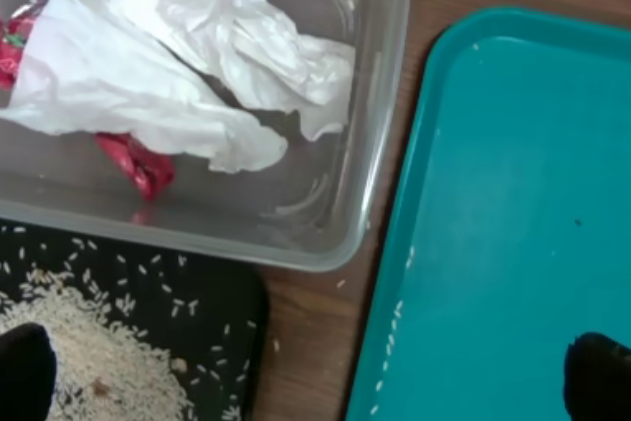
**Question:** Is the crumpled napkin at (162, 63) on the gripper's right or left side?
**Answer:** left

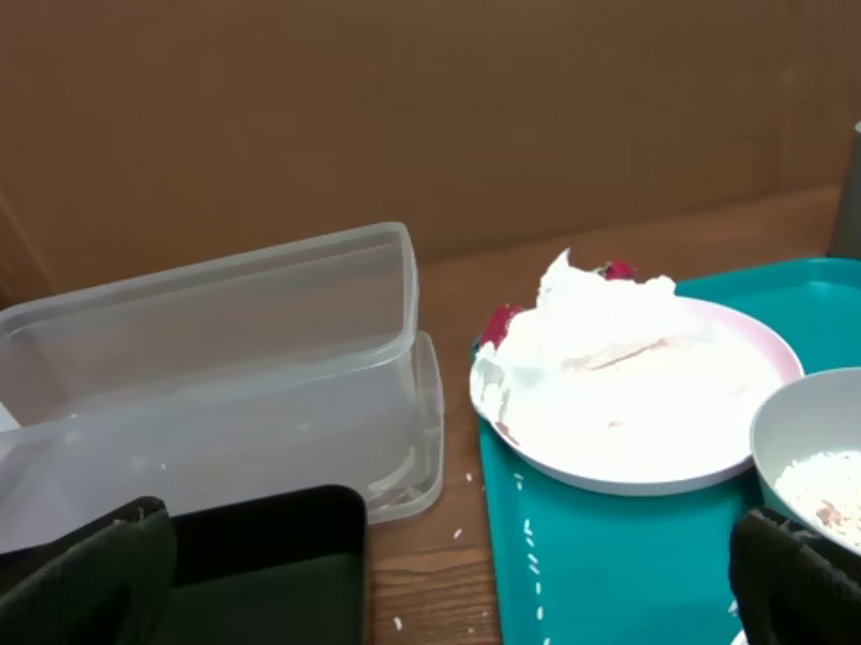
**Question:** Is the crumpled napkin at (589, 312) on the gripper's right or left side?
**Answer:** right

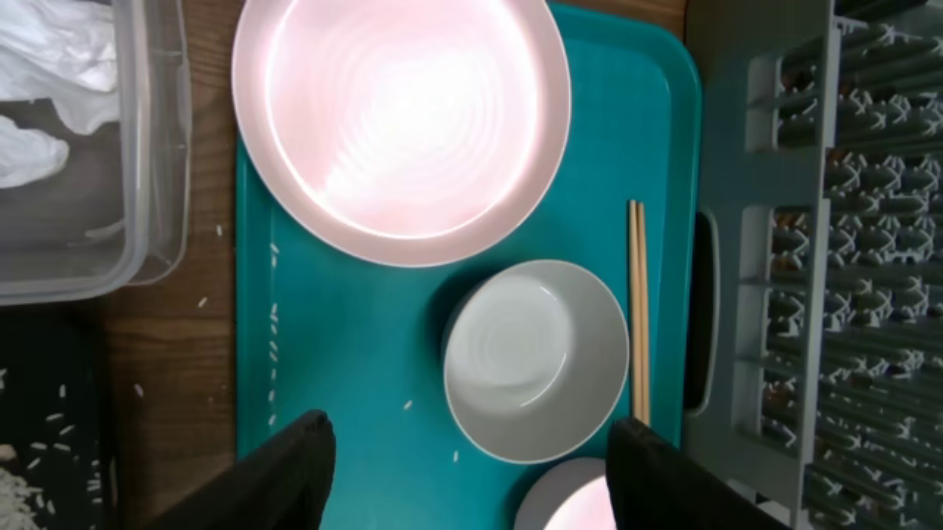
**Question:** Is the white bowl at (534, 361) on the gripper's right or left side?
**Answer:** right

